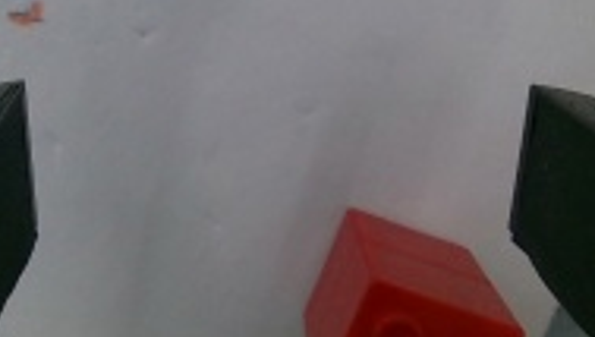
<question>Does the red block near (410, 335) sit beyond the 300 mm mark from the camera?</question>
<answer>No</answer>
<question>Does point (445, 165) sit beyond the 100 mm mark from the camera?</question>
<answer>Yes</answer>
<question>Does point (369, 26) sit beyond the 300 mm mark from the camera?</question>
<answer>No</answer>
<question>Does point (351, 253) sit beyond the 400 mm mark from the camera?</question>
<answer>No</answer>
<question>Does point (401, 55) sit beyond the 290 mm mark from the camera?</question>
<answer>No</answer>
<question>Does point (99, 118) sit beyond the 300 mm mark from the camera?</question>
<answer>No</answer>
